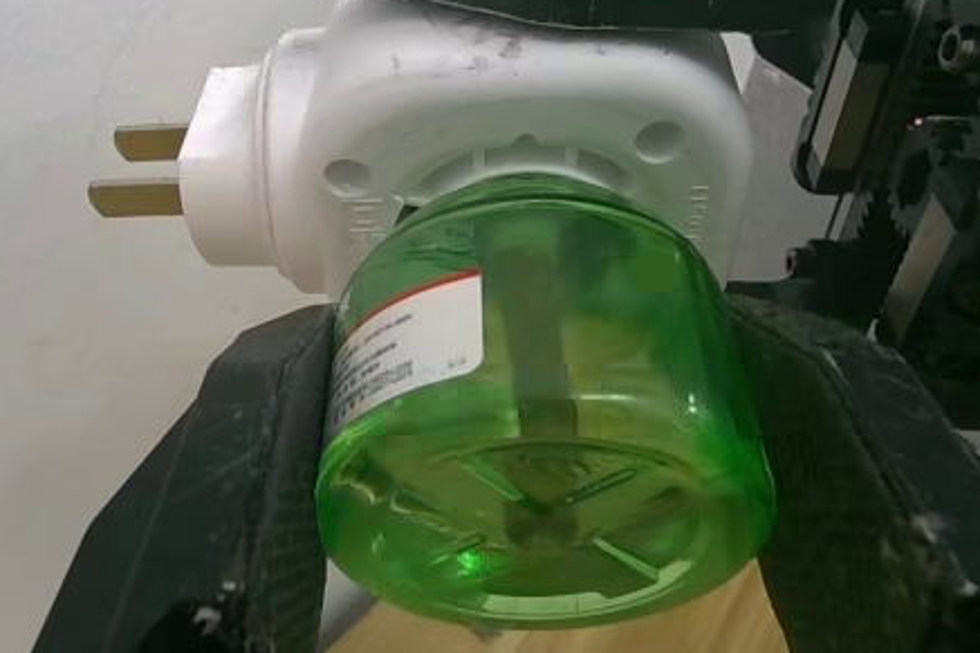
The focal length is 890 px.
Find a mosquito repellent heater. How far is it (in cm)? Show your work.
Location: (503, 131)
Opposite edges: (410, 1), (452, 619)
Size in pixels = √((452 - 410)² + (619 - 1)²) = 619 px
Physical size ≈ 6.3 cm
Depth = focal length · physical size / size in pixels = 890 · 6.3 / 619 = 9.1 cm
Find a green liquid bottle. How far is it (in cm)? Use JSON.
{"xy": [532, 389], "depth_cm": 6.9}
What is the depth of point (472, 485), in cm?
7.5
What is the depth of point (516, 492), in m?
0.075
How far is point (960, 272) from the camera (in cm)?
9.0
